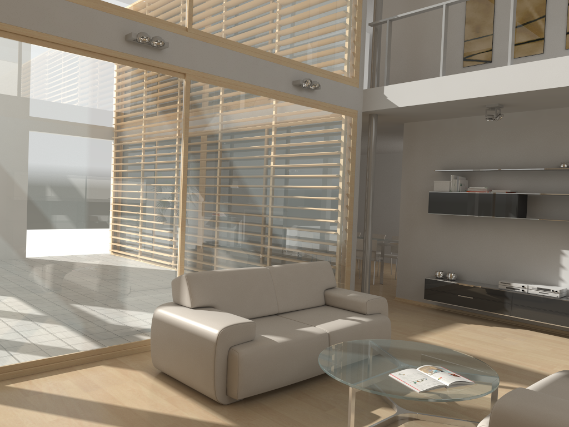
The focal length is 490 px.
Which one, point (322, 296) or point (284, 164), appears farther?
point (284, 164)

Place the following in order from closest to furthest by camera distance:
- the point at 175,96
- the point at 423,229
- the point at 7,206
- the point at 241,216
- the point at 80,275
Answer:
1. the point at 7,206
2. the point at 80,275
3. the point at 175,96
4. the point at 241,216
5. the point at 423,229

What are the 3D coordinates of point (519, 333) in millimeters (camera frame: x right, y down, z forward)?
(2787, 1418, 5836)

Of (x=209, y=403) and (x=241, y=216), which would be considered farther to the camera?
(x=241, y=216)

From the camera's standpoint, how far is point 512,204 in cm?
602

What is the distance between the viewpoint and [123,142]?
4384 millimetres

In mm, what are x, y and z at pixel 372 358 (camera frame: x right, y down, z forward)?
(620, 1029, 3490)

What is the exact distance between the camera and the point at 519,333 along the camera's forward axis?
5.81 m

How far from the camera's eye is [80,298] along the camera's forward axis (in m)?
4.19

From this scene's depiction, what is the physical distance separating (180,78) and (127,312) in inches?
88.8

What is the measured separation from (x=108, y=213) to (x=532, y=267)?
501 centimetres

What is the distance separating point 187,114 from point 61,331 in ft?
7.38

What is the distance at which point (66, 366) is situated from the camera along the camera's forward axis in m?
4.11

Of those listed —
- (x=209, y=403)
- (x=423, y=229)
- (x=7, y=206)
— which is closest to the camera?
(x=209, y=403)

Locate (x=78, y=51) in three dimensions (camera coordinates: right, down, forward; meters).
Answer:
(-1.71, -1.34, 4.07)

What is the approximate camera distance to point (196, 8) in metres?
4.81

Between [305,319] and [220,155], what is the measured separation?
191 centimetres

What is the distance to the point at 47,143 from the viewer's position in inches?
155

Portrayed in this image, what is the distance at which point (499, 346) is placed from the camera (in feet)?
17.3

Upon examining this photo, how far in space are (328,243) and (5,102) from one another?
3.93 meters

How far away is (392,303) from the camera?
7.29m

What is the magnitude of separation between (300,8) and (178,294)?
369cm

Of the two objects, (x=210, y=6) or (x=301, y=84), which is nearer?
(x=210, y=6)
